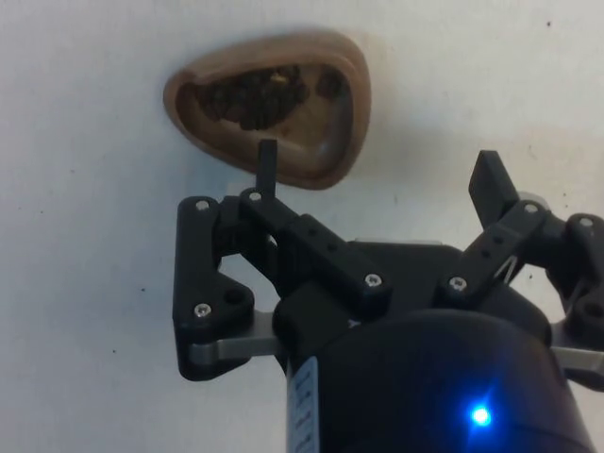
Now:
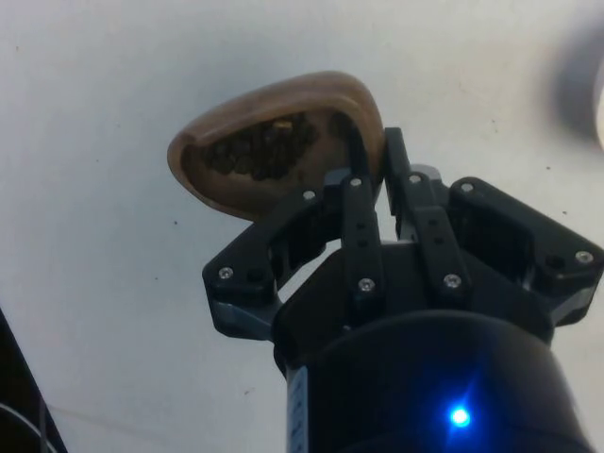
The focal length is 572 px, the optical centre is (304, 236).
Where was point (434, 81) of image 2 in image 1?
[483, 137]
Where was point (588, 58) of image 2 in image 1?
out of view
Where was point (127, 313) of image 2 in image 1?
[61, 385]
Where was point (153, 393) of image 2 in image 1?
out of view
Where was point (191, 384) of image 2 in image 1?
out of view
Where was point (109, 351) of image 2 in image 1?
[37, 424]
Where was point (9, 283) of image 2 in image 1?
out of view
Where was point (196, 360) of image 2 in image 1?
[147, 437]
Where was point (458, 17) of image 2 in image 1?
[528, 58]
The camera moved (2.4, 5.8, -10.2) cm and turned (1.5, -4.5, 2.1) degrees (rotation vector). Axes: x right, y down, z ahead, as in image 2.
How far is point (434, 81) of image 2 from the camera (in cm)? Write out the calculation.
In image 1: (483, 137)
Lens distortion: small
With the camera's turn undone = (483, 137) rotated by (-1.5, 4.5, -2.1) degrees = (529, 142)
Parallax in x = 529 − 434 = 95 px
Pixels from centre = 529 − 304 = 225 px
Depth = (focal length × move right − pixels from centre × move ahead) / parallax = (572 × 2.4 − 225 × (-10.2)) / 95 = (1372.8 − (-2295)) / 95 = 3667.8 / 95 = 38.6 cm
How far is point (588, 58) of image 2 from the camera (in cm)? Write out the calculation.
In image 1: out of view, so can't triangulate
Depth ≈ 36.5 cm
